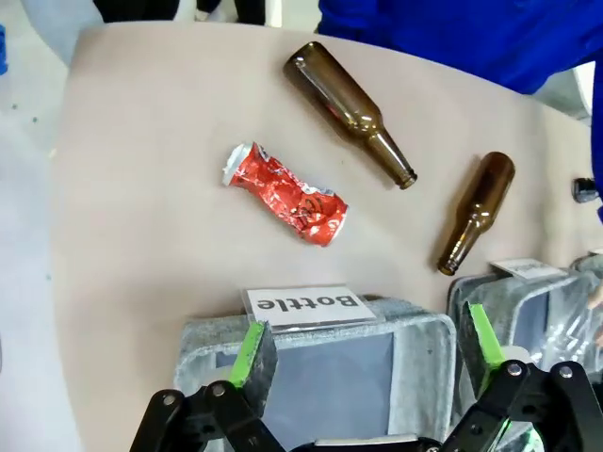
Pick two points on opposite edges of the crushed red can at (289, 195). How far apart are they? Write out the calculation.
Real span ≈ 12.6 cm
Edge pixels: (230, 156), (339, 229)
Span in the image = √((339 − 230)² + (229 − 156)²) = 131 px
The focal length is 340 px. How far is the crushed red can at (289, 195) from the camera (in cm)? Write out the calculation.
Distance = focal length × real span ÷ span in the image = 340 × 12.6 ÷ 131 = 32.7 cm
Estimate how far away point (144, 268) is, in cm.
31.1
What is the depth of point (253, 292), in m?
0.338
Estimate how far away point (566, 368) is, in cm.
7.5
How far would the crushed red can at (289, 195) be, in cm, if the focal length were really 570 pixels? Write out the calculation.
Distance = focal length × real span ÷ span in the image = 570 × 12.6 ÷ 131 = 54.8 cm
